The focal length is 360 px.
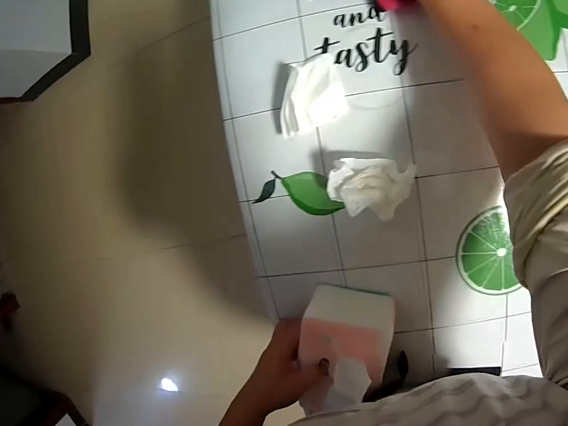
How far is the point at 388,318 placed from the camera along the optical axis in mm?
360

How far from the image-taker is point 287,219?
1.376ft

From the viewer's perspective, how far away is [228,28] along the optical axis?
0.380 metres

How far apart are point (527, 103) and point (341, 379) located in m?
0.321

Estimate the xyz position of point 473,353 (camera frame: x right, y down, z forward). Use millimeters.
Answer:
(242, 196, 401)

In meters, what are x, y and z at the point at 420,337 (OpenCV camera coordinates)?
(0.170, 0.166, 0.420)

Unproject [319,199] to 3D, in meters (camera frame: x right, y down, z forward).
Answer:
(0.041, -0.016, 0.405)

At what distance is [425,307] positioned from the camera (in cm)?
40.6

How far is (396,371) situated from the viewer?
0.435 m

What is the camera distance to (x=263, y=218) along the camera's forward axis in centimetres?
42.9

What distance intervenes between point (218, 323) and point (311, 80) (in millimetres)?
1778

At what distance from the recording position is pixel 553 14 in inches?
10.21

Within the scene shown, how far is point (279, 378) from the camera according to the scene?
36.9 centimetres

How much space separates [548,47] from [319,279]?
1.267 ft

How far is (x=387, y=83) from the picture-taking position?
34.5 cm
